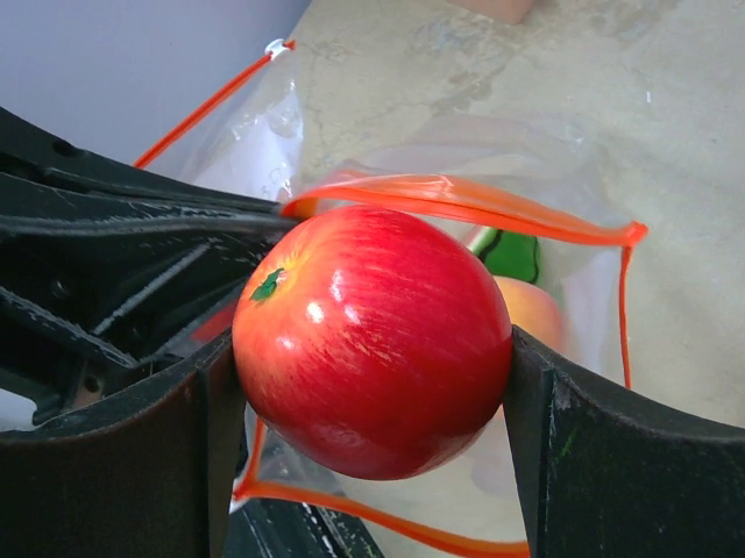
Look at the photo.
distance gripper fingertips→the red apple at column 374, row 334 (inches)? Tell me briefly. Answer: 2.0 in from the fingertips.
